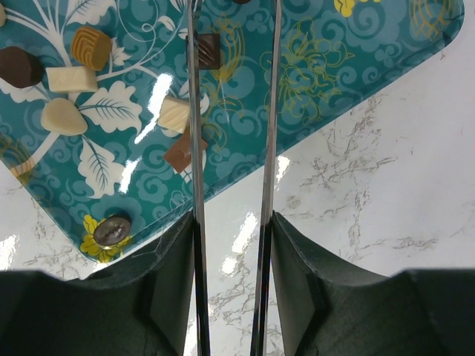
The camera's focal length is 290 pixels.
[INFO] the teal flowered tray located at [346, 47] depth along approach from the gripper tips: 15 cm
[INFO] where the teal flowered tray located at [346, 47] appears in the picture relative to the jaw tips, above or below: above
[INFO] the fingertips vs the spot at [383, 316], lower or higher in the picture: higher
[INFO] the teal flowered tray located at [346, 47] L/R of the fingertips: right
